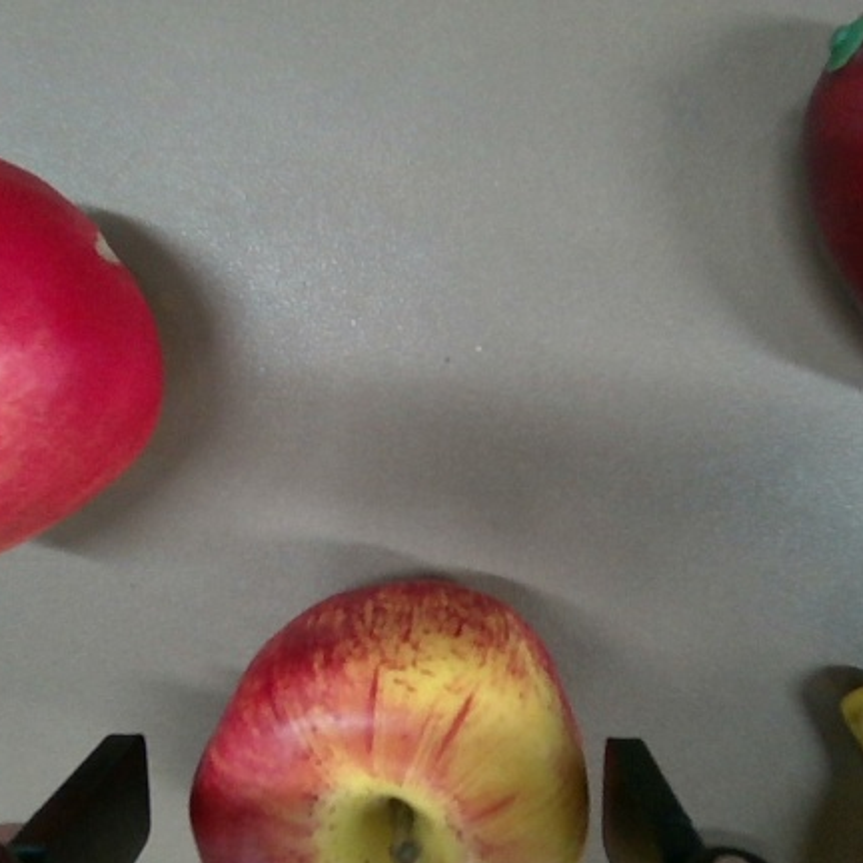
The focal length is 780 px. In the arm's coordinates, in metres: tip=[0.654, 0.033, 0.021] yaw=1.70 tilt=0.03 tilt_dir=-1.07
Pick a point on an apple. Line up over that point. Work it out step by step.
Apple: pixel (392, 800)
Going straight down, the gripper lands at: (375, 780)
Offset right in the image ≈ 0.006 m
Offset up in the image ≈ 0.011 m, after correcting for the viewing angle (in raw pixels, the point is below the landing spot)
Image right, in the arm's axes = (cos(yaw), sin(yaw)) = (cos(1.70), sin(1.70)) = (-0.129, 0.992)
Image up, in the arm's axes = (-sin(yaw), cos(yaw)) = (-0.992, -0.129)
Move = offset right * image right + offset up * image up = 0.006 * (-0.129, 0.992) + 0.011 * (-0.992, -0.129) = (-0.012, 0.005) m
New position = tip + move = (0.654, 0.033) + (-0.012, 0.005) = (0.642, 0.038) m
Distance to move = sqrt((-0.012)^2 + 0.005^2) = 0.013 m
Lined up to begin with (within 0.02 m)? 0.013 < 0.02, so yes
